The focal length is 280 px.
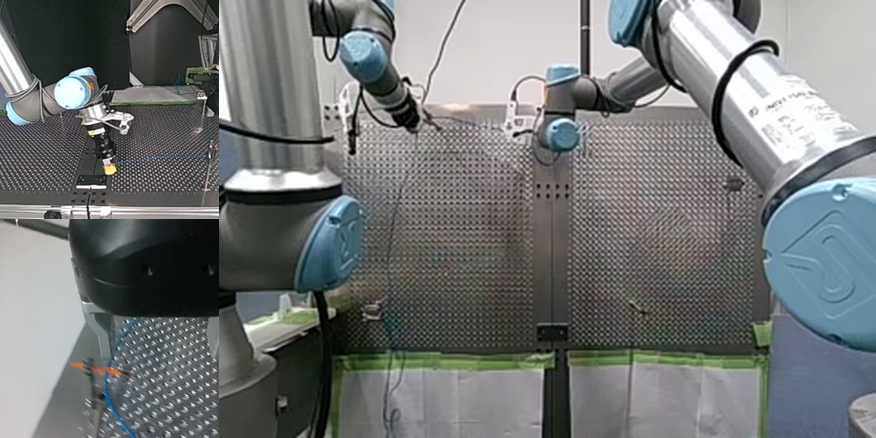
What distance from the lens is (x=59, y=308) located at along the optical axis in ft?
1.606

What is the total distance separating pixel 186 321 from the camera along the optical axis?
47.8cm

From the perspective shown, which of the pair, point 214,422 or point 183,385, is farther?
point 183,385

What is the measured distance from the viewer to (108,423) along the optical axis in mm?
340

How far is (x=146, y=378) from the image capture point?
390 mm

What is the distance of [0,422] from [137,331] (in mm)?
229

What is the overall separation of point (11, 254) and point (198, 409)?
1.520ft

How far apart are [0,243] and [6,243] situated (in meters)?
0.012

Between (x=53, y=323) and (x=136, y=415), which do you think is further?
(x=53, y=323)

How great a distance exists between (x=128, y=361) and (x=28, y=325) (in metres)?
0.168

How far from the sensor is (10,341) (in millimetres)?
427

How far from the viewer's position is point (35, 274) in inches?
21.65

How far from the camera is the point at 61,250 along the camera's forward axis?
61.8cm

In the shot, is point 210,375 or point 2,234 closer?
point 210,375

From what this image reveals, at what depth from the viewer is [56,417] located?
34.3 centimetres

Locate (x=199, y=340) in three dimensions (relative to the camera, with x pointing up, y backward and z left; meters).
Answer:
(-0.020, -0.449, -0.149)

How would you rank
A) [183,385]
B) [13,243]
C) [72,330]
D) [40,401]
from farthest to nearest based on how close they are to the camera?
[13,243], [72,330], [183,385], [40,401]

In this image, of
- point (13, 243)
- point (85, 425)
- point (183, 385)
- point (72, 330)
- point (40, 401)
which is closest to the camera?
point (85, 425)

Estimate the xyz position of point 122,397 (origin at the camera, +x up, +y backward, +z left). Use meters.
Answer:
(-0.092, -0.367, -0.017)

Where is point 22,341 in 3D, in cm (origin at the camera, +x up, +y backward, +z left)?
(-2.0, -42.9, 12.8)

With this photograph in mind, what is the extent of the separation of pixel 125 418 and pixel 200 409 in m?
0.105

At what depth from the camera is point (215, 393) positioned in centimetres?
38.6

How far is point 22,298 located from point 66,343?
5.01 inches
